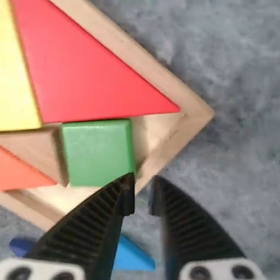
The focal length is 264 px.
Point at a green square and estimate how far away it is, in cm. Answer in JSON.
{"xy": [98, 153], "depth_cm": 14.1}
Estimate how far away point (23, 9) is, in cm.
11.6
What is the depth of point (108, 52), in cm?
12.3
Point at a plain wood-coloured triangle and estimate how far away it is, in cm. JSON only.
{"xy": [31, 149], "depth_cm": 14.4}
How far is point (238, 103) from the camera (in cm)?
14.1
